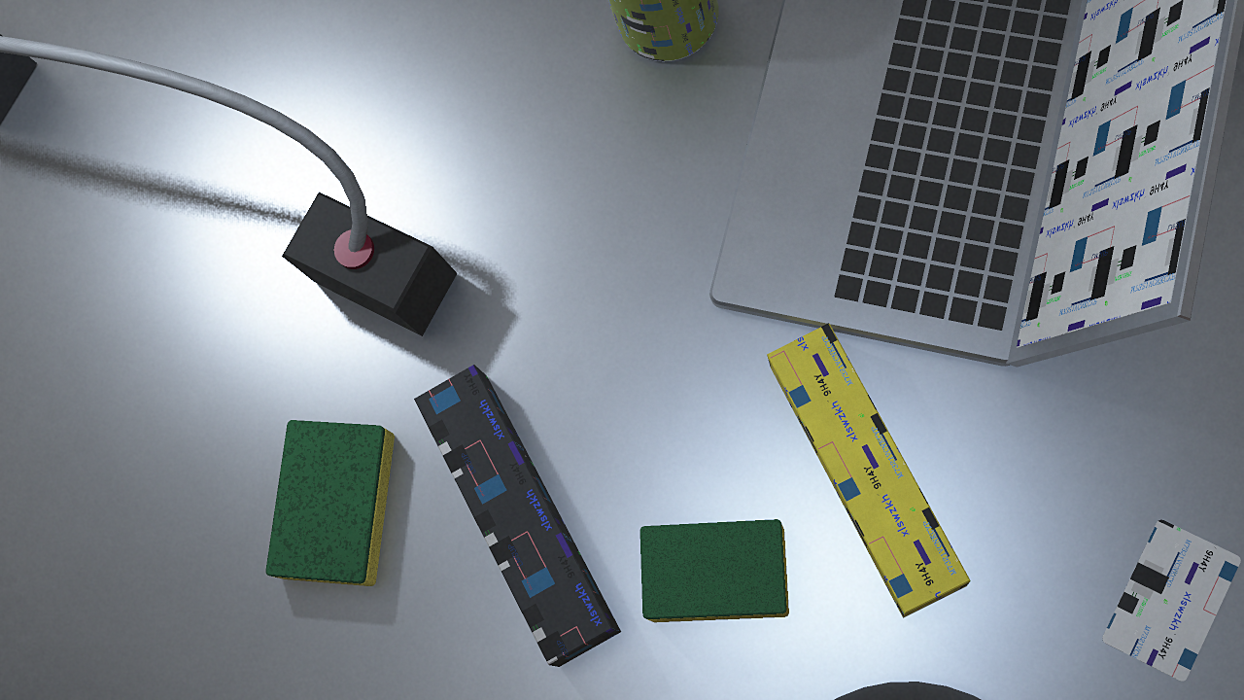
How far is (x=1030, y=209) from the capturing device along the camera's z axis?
38.14 inches

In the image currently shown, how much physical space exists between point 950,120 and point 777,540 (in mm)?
311

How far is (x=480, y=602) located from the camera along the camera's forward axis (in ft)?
3.204

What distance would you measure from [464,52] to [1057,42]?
0.422 meters

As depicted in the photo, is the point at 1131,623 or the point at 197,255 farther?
the point at 197,255

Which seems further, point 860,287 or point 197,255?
point 197,255

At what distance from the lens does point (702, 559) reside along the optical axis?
92.3 centimetres

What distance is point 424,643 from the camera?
38.42 inches

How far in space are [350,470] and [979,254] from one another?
44.4cm

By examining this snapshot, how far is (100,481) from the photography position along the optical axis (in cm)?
104.2

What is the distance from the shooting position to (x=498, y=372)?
1014 millimetres

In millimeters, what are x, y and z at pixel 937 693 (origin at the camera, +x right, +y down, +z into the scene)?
(195, 212, 902)

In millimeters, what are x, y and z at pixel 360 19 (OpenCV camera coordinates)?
(-197, -248, 1100)

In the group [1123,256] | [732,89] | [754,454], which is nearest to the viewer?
[1123,256]

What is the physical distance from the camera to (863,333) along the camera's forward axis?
38.12 inches

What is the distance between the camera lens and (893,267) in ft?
3.193

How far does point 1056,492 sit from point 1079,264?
14.9cm
